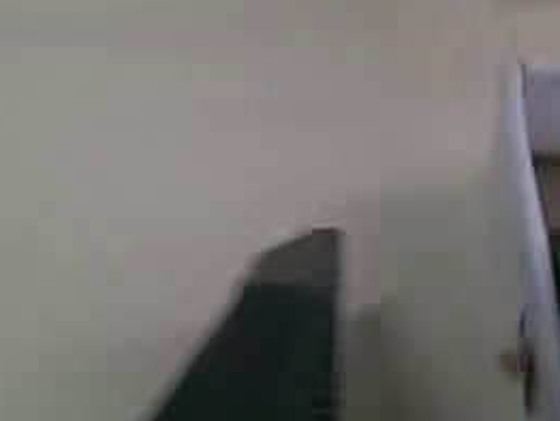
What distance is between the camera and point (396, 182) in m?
0.116

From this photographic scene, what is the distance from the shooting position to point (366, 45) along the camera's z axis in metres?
0.129

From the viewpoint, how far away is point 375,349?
10.1 cm

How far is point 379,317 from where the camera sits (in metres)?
0.102

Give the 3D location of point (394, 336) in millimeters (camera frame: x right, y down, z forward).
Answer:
(14, 15, 102)

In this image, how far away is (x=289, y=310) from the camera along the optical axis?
7.6 centimetres

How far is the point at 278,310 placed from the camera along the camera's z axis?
76 mm

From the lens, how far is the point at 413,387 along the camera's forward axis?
3.88 inches

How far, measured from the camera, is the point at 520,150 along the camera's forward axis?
0.094 m

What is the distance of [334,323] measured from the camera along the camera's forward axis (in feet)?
0.247
